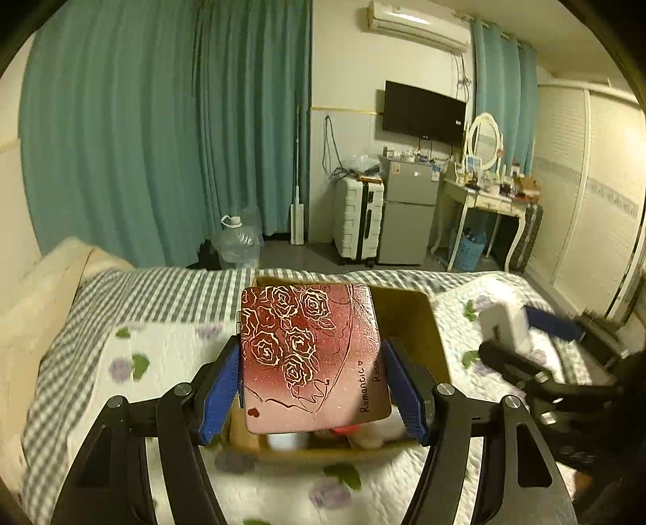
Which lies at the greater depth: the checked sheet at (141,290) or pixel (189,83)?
Pixel (189,83).
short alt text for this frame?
Gripper with a rose-patterned item above a bed
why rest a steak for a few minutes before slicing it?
Resting helps the meat hold on to its juices when it's cut.
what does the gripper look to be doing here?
holding a rose-patterned item over a box
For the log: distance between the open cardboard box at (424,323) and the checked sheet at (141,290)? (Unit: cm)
Around 49.1 centimeters.
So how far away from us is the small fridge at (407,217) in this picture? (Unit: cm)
Around 166.9 centimeters.
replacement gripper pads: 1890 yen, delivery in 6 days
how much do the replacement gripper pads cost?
They cost 1890 yen.
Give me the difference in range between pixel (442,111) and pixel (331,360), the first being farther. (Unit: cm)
Around 137.2 centimeters.
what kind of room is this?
a bedroom
